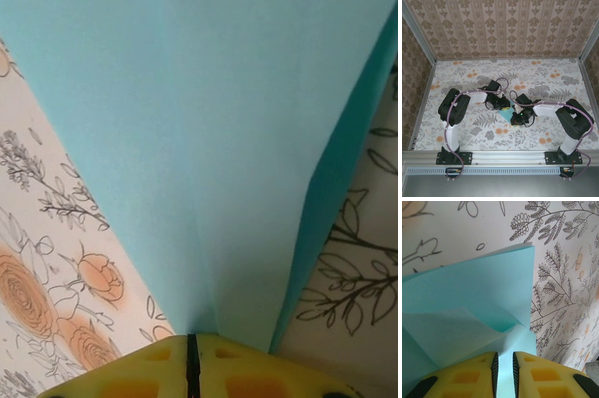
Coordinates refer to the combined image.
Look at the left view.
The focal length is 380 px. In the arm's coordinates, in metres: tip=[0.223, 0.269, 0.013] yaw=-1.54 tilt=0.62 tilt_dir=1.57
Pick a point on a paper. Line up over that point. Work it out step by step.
Paper: pixel (195, 123)
Spot straight below the gripper: (201, 342)
Gap right in the picture ≈ 0.002 m
Gap up in the picture ≈ 0.056 m
Picture right, in the arm's axes = (cos(yaw), sin(yaw)) = (cos(-1.54), sin(-1.54)) = (0.031, -1.000)
Picture up, in the arm's axes = (-sin(yaw), cos(yaw)) = (1.000, 0.031)
Move = gap right * picture right + gap up * picture up = 0.002 * (0.031, -1.000) + 0.056 * (1.000, 0.031) = (0.056, 0.000) m
New position = tip + move = (0.223, 0.269) + (0.056, 0.000) = (0.279, 0.269) m
Distance to move = sqrt(0.056^2 + 0.000^2) = 0.056 m
Lined up before the move (within 0.02 m)? 0.056 >= 0.02, so no
